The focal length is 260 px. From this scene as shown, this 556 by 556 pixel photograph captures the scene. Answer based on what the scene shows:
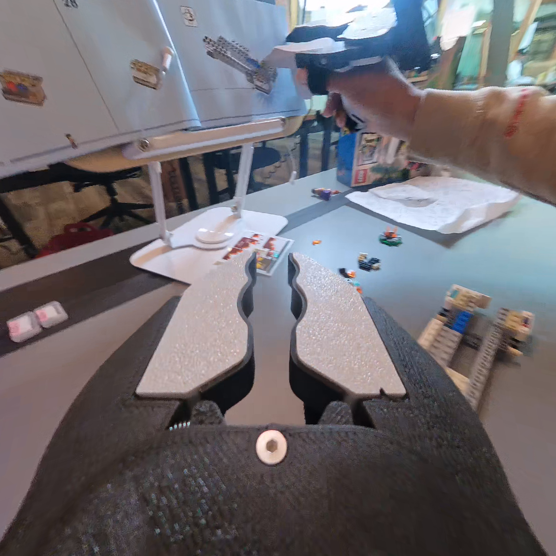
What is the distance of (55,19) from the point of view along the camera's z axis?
0.182m

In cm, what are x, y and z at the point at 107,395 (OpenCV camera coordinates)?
(-4.1, 2.8, 6.2)

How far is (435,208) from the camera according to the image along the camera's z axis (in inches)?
18.79

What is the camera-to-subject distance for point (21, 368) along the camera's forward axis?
9.17 inches

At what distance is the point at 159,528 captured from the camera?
41mm

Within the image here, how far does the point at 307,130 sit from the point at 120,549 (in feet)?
7.782

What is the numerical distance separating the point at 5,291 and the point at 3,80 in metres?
0.264

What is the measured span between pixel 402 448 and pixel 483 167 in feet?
1.111

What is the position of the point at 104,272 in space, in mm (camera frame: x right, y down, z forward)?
(-239, -9, 349)

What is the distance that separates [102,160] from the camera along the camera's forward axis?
22.7 cm

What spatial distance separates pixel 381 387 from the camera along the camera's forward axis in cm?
6.6

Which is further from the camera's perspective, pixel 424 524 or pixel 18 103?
pixel 18 103

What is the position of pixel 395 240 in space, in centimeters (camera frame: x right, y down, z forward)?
(17.3, -5.6, 38.1)

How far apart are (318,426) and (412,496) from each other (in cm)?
1.8

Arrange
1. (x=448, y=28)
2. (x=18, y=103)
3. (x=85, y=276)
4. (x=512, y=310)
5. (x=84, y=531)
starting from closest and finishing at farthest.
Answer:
1. (x=84, y=531)
2. (x=18, y=103)
3. (x=512, y=310)
4. (x=85, y=276)
5. (x=448, y=28)

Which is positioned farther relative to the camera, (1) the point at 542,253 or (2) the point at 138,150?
(1) the point at 542,253

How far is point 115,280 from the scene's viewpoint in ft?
1.097

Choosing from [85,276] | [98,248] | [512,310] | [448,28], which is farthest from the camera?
[448,28]

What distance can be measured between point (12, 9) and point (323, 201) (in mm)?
460

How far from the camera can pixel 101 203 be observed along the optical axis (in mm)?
2682

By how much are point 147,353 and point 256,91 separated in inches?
13.84

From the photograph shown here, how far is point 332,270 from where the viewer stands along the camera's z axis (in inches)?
13.37

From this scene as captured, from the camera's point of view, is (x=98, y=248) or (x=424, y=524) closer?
(x=424, y=524)
